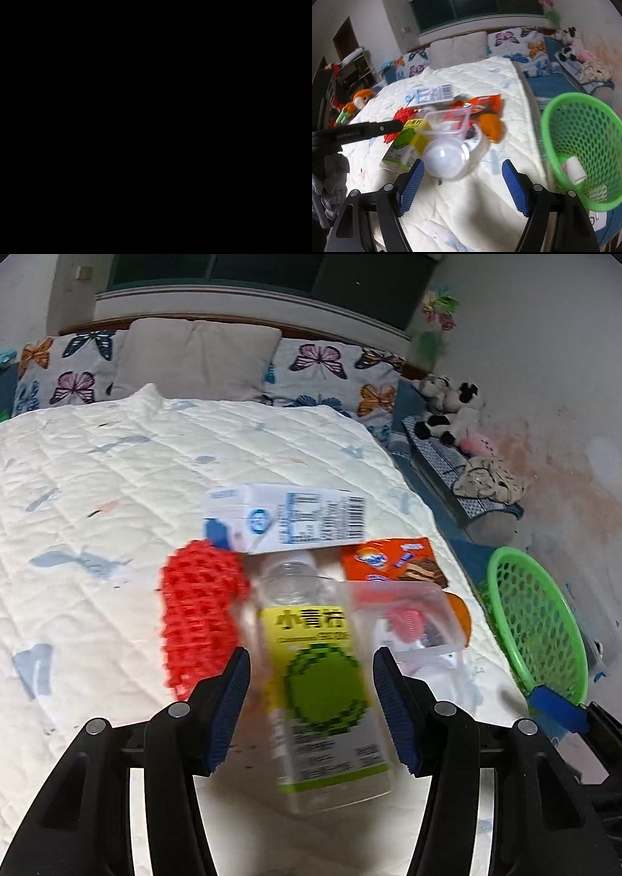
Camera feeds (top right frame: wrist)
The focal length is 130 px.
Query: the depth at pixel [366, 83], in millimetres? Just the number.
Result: 1671
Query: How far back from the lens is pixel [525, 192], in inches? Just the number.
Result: 2.7
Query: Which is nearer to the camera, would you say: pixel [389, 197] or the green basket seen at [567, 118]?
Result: pixel [389, 197]
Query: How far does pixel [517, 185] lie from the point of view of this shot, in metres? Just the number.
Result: 0.079
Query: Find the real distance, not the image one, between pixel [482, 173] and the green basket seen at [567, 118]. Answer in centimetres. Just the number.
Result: 27.2
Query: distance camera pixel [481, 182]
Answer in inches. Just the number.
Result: 6.5
